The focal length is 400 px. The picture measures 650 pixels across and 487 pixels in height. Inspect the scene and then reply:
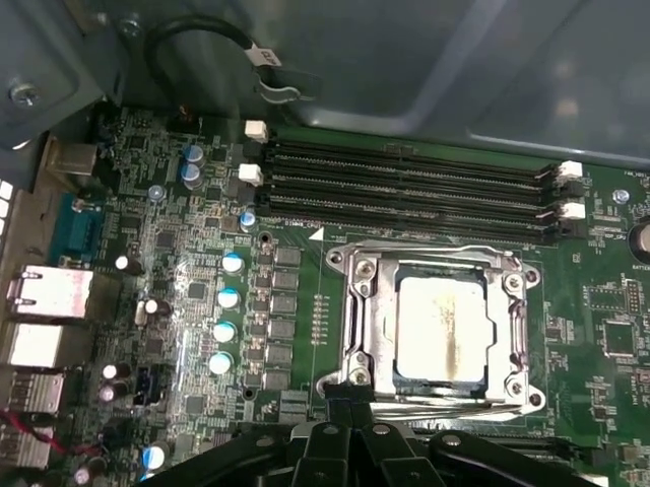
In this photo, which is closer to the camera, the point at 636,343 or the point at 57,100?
the point at 57,100

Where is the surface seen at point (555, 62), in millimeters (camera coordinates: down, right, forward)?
(-67, 83, 143)

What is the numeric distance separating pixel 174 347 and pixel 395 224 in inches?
4.41

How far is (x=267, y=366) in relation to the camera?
16.8cm

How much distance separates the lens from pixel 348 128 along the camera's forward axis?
0.654ft

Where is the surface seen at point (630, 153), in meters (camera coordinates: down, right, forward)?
(-0.048, 0.155, 0.202)

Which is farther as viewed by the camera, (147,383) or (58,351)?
(147,383)

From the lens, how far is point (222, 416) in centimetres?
16.5

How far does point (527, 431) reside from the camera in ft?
0.584

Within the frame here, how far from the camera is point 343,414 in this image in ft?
0.430

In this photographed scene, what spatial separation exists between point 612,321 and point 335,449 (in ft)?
0.549

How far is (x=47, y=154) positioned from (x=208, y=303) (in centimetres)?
8.4

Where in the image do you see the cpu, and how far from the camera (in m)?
(443,331), 0.175 m

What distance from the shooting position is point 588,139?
19.1 cm

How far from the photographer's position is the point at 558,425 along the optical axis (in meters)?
0.180

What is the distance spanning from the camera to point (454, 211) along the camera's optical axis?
7.59 inches

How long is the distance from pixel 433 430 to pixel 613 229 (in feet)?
0.456

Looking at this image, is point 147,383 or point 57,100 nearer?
point 57,100
